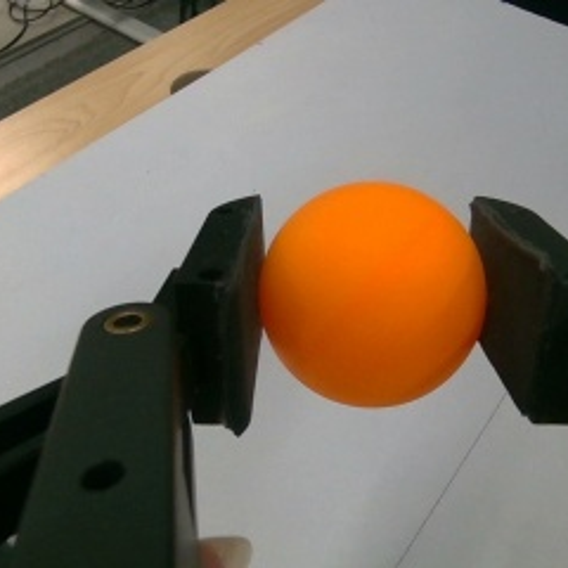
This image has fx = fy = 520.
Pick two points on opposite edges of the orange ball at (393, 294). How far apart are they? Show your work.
Real span ≈ 4.3 cm
Edges: (261, 294), (483, 294)
Apparent span = 483 - 261 = 222 px
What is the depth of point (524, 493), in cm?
22.1
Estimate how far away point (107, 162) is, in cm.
33.6
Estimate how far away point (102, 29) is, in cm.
172.7
